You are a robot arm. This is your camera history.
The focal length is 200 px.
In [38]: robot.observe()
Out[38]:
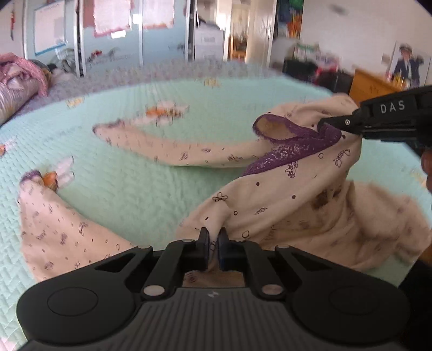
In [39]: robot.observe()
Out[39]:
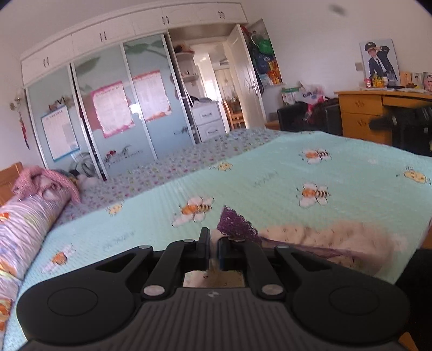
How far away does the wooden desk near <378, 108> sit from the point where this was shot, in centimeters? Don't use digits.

ninety-eight centimetres

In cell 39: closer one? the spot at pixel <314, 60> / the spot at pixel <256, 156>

the spot at pixel <256, 156>

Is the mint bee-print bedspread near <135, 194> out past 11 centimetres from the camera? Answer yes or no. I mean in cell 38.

yes

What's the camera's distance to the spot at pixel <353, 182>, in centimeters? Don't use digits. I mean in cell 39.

fifty-two centimetres

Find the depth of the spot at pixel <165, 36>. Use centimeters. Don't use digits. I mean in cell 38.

one hundred seventy-four centimetres

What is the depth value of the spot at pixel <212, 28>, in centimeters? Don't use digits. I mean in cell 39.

two hundred twenty-six centimetres

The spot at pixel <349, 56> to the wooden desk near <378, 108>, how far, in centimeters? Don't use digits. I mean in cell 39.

eighty-one centimetres

